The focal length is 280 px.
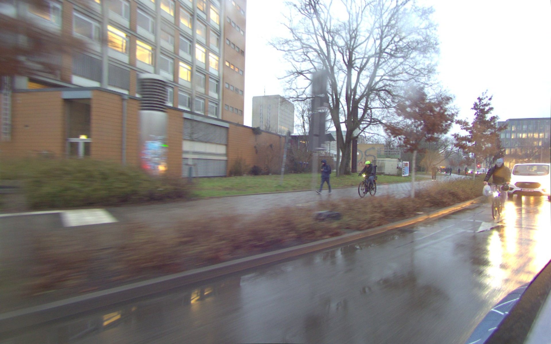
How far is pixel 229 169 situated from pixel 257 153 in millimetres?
5470

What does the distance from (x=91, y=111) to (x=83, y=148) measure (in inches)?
122

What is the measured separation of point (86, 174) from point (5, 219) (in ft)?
8.60

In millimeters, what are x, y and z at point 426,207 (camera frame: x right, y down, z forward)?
(5673, 1360, 10434)

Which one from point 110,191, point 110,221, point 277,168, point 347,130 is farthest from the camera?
point 277,168

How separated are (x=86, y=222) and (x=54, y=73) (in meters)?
3.74

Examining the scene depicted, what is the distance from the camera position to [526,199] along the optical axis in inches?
589

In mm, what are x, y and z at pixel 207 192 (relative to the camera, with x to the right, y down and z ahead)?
(-2668, 949, 11733)

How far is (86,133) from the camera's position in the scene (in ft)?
56.3

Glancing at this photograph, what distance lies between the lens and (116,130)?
53.0 feet

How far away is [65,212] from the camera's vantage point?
7354mm

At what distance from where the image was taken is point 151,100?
9960 millimetres

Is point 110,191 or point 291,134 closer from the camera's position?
point 110,191

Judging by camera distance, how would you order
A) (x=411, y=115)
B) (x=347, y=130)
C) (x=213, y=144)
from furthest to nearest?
(x=213, y=144) → (x=347, y=130) → (x=411, y=115)

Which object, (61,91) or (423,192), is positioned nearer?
(423,192)

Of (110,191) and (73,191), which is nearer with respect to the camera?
(73,191)

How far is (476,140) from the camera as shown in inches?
747

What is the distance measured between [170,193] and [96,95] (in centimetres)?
913

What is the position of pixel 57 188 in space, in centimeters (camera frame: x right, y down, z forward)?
(-593, 53, 786)

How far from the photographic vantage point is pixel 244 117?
5436 centimetres

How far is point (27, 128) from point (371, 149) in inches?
2144

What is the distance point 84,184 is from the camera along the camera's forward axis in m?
8.48

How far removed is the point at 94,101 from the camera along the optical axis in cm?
1511
